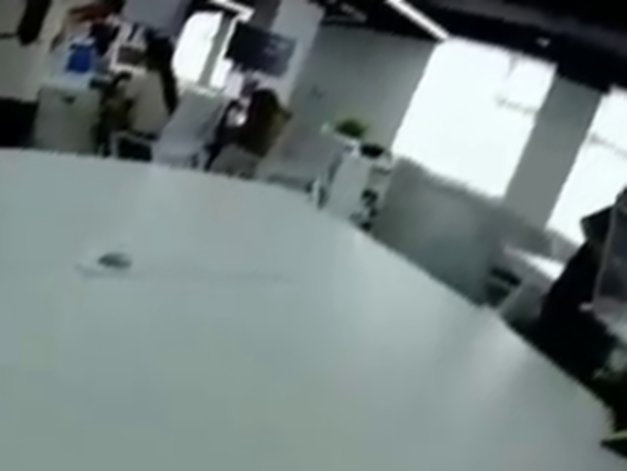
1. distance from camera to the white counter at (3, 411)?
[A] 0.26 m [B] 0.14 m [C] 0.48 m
A
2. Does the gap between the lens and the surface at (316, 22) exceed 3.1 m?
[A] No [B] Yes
B
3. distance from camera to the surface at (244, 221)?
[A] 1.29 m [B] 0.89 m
B
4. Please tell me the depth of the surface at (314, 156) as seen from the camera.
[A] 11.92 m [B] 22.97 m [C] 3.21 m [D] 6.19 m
C
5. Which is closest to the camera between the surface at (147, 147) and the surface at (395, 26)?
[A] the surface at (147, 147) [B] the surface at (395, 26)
A
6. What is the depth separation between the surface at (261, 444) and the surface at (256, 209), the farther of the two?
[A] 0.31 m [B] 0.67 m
B
